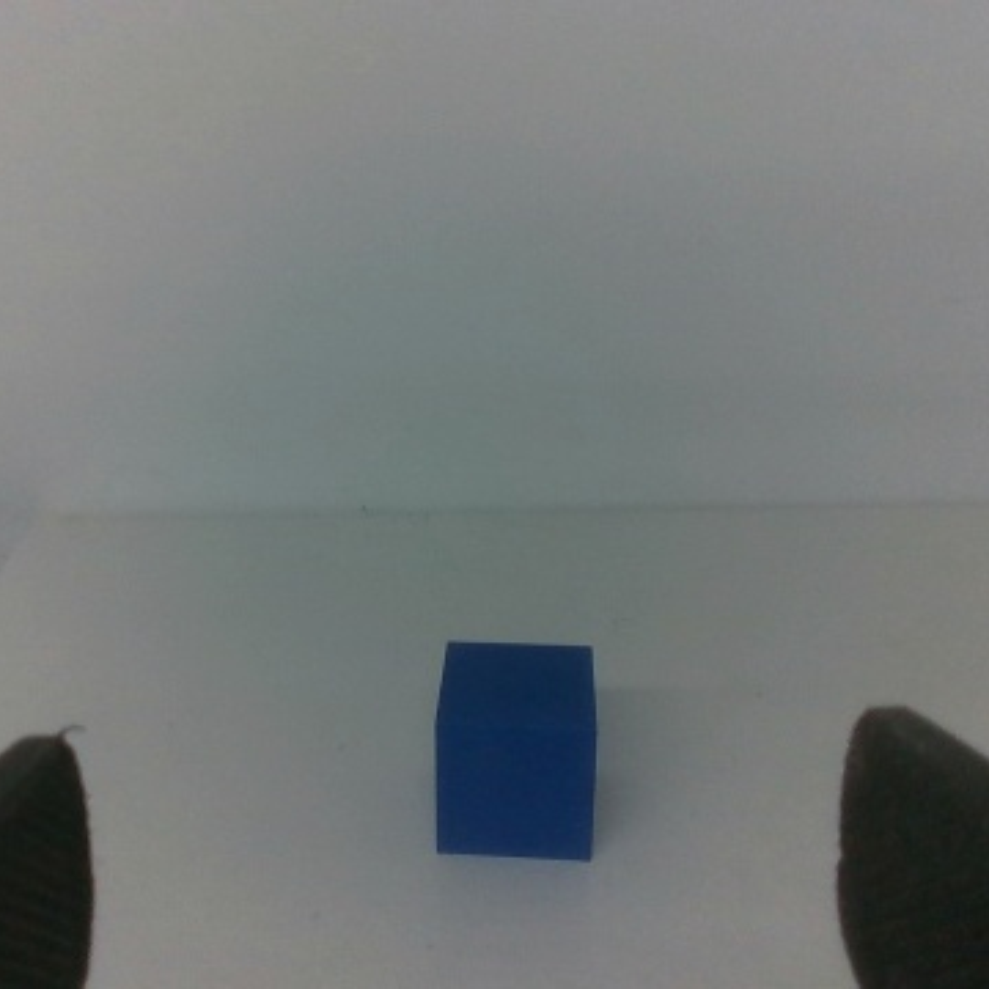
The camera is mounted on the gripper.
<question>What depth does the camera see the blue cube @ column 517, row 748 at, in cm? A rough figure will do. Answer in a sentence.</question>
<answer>The z-distance from the camera to the blue cube @ column 517, row 748 is 38 cm.</answer>
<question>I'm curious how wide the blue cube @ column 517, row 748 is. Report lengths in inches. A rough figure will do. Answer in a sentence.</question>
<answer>Edge to edge, the blue cube @ column 517, row 748 spans 2 in.</answer>
